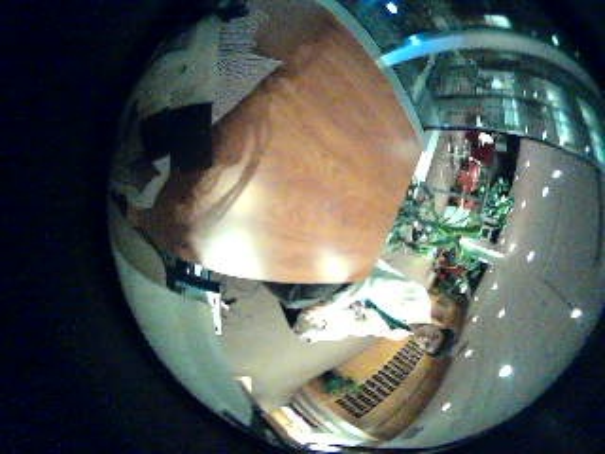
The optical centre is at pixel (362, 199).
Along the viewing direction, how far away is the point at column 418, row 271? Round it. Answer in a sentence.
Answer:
It's about 379 cm away.
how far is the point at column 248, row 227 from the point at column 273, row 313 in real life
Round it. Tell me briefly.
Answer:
roughly 152 cm
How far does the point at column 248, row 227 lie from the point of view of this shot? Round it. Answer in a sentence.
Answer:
I'd say 21 cm.
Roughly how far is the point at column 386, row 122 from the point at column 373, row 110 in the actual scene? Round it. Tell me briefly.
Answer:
6 cm
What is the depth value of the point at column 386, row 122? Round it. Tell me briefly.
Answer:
About 39 cm from the camera.
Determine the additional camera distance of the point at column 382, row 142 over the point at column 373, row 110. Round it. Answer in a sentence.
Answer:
The gap is 5 cm.
